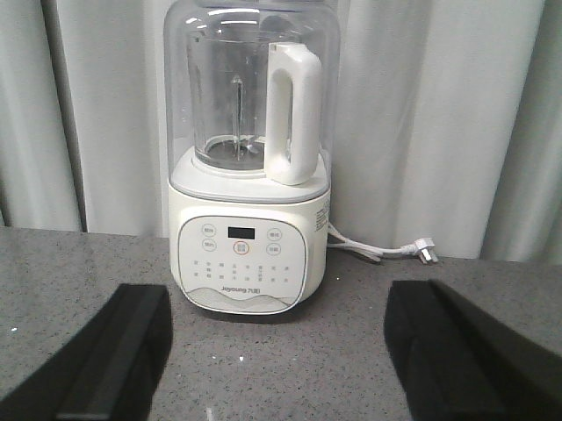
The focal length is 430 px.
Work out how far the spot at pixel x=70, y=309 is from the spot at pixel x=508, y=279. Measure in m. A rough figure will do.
0.60

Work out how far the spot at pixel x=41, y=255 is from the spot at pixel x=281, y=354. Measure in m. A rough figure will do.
0.40

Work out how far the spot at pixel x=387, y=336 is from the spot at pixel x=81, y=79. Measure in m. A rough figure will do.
0.61

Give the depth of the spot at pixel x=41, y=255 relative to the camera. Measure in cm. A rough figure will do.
65

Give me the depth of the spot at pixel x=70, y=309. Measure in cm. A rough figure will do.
55

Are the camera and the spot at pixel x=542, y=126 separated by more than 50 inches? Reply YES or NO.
NO

